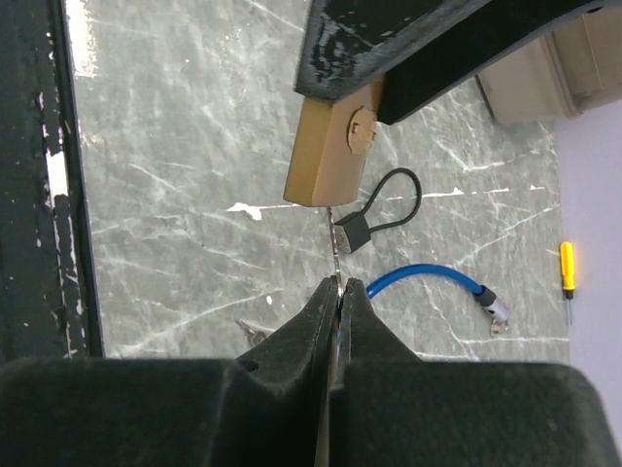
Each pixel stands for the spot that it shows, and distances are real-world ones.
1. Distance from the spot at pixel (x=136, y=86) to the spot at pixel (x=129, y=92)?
I'd say 0.008 metres.
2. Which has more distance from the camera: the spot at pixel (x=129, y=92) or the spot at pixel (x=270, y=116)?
The spot at pixel (x=270, y=116) is the more distant one.
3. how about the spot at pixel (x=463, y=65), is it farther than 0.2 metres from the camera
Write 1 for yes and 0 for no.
0
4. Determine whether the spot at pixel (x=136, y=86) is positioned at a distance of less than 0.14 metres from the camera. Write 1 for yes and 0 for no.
0
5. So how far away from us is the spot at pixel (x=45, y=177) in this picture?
About 0.305 metres.
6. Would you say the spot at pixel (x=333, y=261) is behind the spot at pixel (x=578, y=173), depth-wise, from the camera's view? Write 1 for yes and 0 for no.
0
